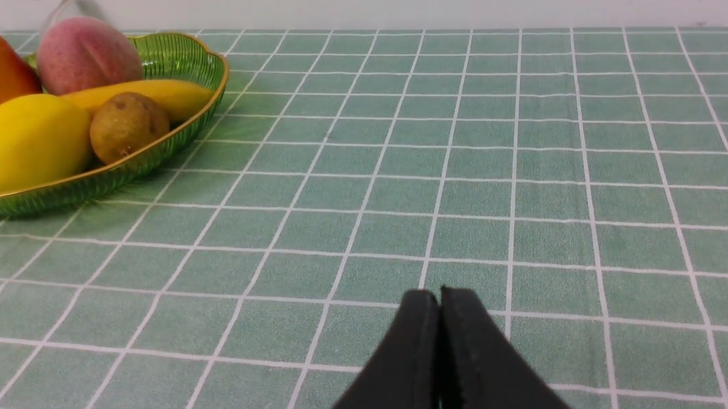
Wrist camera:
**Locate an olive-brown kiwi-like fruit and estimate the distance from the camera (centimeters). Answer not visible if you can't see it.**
(128, 126), 42.0 cm

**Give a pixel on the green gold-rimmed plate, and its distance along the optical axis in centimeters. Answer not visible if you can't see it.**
(173, 53), 55.7 cm

